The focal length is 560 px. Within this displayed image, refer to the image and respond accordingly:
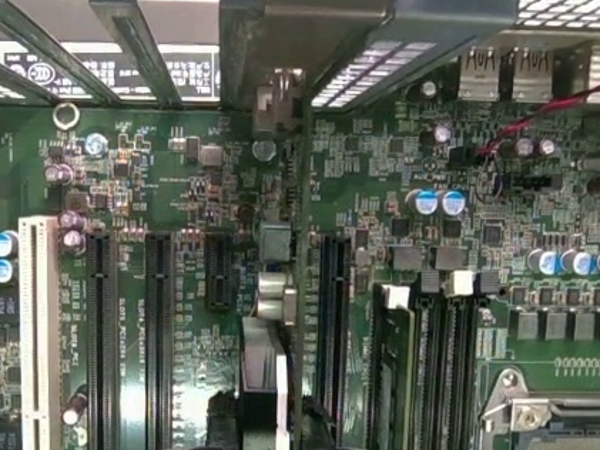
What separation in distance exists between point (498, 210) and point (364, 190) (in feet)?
0.16

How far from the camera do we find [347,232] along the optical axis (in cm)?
20.3

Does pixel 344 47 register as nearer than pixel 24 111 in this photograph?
Yes

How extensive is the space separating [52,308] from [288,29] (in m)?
0.13

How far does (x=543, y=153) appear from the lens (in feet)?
0.65

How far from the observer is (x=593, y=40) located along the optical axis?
6.90 inches

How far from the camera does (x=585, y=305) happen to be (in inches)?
8.52

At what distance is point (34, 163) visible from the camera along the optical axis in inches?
7.32

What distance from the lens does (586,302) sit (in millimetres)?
216

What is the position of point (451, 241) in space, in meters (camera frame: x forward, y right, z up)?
(0.208, 0.054, -0.006)

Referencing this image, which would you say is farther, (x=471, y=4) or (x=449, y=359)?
(x=449, y=359)

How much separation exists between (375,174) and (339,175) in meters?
0.01

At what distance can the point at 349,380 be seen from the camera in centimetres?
20.6

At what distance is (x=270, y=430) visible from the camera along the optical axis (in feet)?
0.42

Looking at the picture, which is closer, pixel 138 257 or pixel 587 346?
pixel 138 257

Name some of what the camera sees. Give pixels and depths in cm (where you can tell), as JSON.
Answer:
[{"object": "green motherboard", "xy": [496, 251], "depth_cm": 21.1}, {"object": "gpu", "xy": [264, 379]}]

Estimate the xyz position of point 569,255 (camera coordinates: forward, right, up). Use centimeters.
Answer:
(21.0, 9.5, -1.1)

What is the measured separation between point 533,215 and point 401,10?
0.14m
